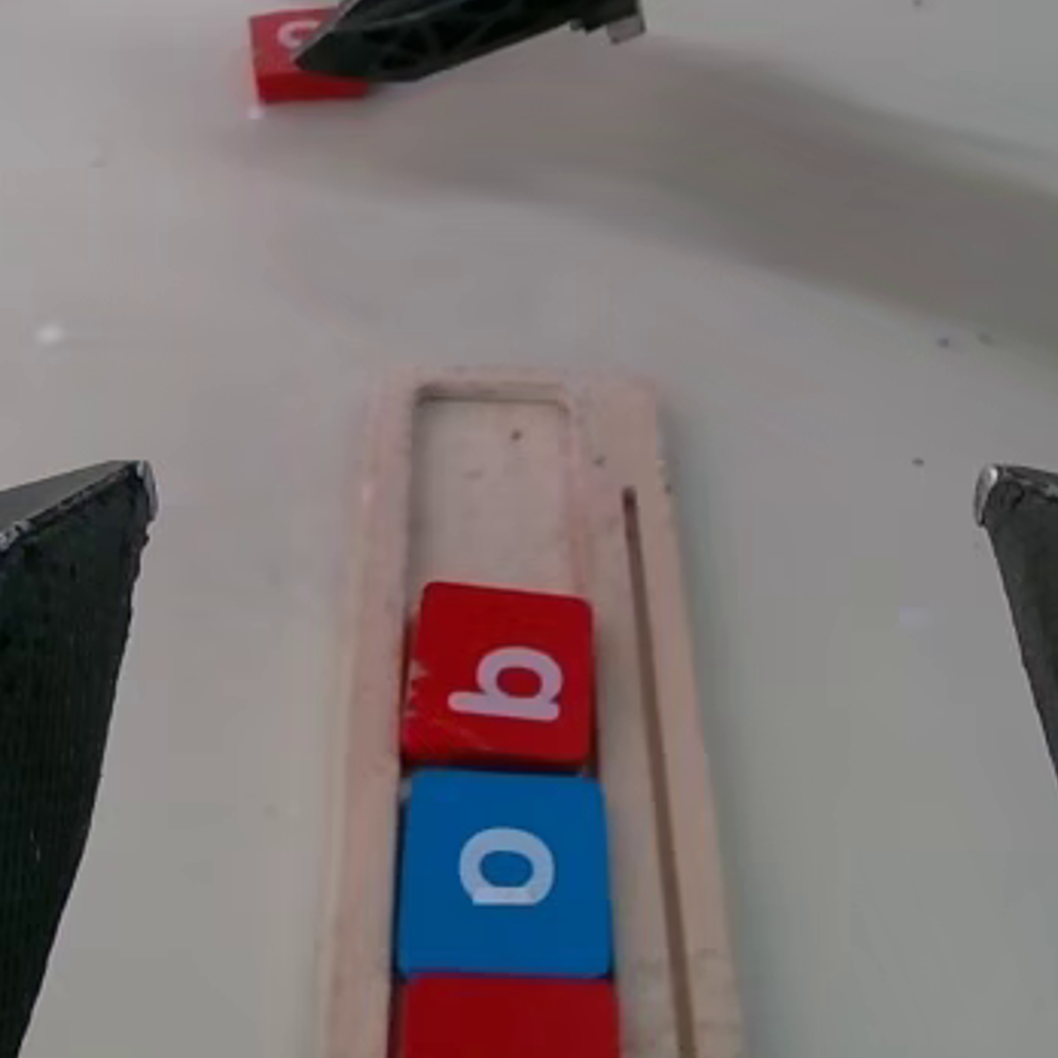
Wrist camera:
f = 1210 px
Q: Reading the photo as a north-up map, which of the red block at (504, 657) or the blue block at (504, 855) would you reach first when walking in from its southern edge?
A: the blue block
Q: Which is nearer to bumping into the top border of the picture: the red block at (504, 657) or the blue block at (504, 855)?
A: the red block
